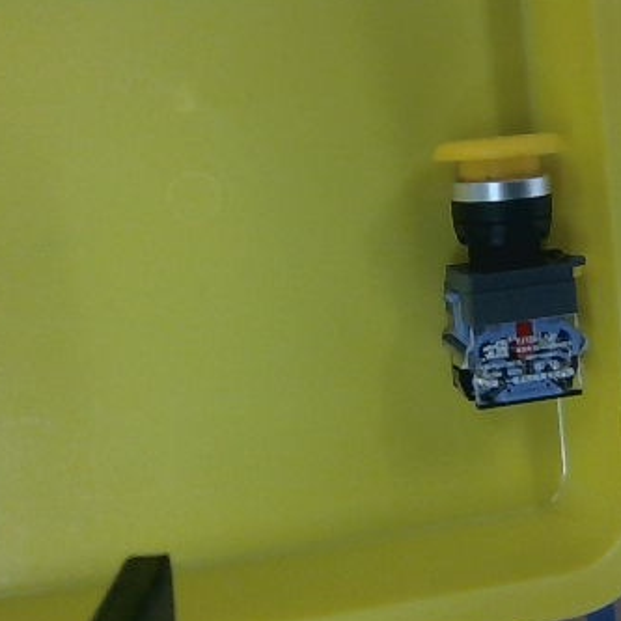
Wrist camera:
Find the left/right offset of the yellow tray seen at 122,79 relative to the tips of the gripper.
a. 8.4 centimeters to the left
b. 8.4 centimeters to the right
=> a.
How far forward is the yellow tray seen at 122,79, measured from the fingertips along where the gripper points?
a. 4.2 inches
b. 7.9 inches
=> a.
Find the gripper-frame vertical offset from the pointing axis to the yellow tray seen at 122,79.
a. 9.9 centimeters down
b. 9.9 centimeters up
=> b.
